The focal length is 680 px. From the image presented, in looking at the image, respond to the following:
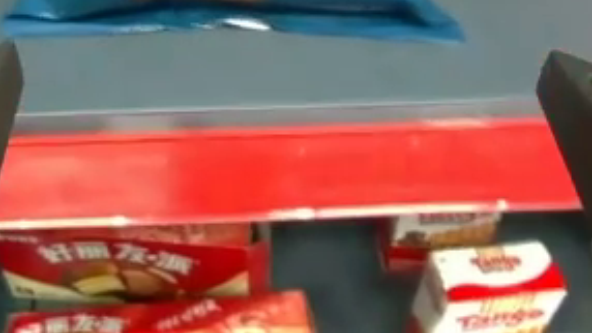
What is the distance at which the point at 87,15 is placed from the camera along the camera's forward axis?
27.6 centimetres

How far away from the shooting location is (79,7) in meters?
0.270

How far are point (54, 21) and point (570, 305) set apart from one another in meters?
0.538

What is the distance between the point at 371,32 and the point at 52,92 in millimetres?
134

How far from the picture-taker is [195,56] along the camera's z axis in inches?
10.82

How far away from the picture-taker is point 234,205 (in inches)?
10.49

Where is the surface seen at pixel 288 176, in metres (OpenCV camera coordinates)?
(-0.003, 0.003, 0.266)

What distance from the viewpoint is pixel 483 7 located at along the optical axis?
310 millimetres

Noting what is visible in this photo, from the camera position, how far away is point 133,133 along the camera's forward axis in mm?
255

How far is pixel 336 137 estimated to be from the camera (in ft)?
0.858

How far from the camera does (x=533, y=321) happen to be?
547mm

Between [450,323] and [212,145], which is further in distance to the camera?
[450,323]

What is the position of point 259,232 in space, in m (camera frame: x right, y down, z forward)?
(-0.031, 0.054, 0.576)

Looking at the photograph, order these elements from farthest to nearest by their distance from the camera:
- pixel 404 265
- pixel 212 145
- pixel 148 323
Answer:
1. pixel 404 265
2. pixel 148 323
3. pixel 212 145

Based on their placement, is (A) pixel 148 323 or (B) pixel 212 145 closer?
(B) pixel 212 145

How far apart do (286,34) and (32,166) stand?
117mm

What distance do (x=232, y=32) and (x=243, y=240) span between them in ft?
0.985

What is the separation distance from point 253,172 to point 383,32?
84 millimetres

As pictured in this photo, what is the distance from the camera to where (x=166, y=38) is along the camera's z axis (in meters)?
0.281

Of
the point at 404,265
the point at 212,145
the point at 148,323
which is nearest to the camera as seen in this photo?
the point at 212,145

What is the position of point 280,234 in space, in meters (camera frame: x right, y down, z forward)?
(-0.016, 0.064, 0.665)

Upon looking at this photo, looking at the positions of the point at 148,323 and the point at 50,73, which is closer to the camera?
the point at 50,73

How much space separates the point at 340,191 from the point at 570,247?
1.564 ft
